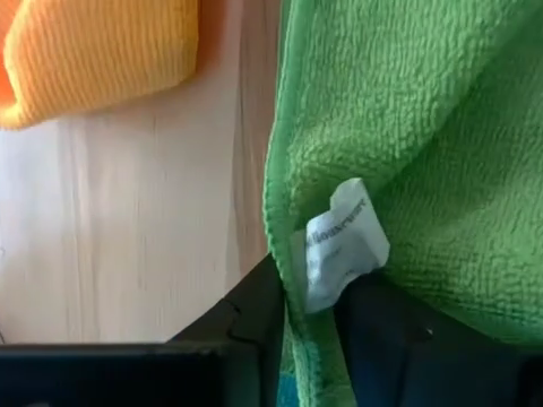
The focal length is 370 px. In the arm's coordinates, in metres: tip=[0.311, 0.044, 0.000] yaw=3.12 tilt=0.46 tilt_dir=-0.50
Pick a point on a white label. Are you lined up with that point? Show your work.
White label: pixel (344, 242)
Going straight down, the gripper lands at: (325, 260)
Error right in the image ≈ 0.015 m
Error up in the image ≈ 0.014 m
Image right, in the arm's axes = (cos(yaw), sin(yaw)) = (cos(3.12), sin(3.12)) = (-1.000, 0.022)
Image up, in the arm's axes = (-sin(yaw), cos(yaw)) = (-0.022, -1.000)
Move = error right × image right + error up × image up = 0.015 × (-1.000, 0.022) + 0.014 × (-0.022, -1.000) = (-0.015, -0.014) m
Target = tip + move = (0.311, 0.044) + (-0.015, -0.014) = (0.296, 0.030) m
Length of the move = √((-0.015)² + (-0.014)²) = 0.021 m
Lined up (within 0.02 m)? 0.021 ≥ 0.02, so no
